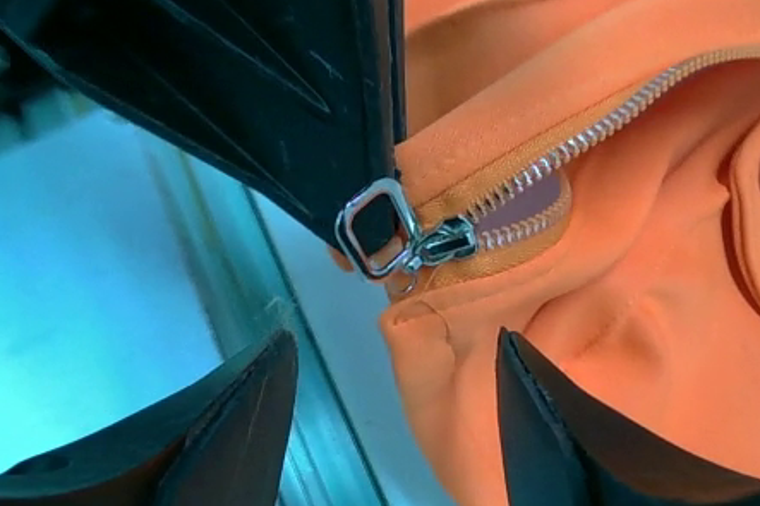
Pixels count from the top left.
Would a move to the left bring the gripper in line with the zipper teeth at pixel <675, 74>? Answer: no
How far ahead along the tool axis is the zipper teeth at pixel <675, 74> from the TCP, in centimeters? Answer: 5.6
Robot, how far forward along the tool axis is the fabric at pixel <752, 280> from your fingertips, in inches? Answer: 2.9
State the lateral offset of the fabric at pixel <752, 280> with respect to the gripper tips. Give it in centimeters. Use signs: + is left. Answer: -12.9
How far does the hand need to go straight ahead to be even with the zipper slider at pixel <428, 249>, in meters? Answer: 0.015
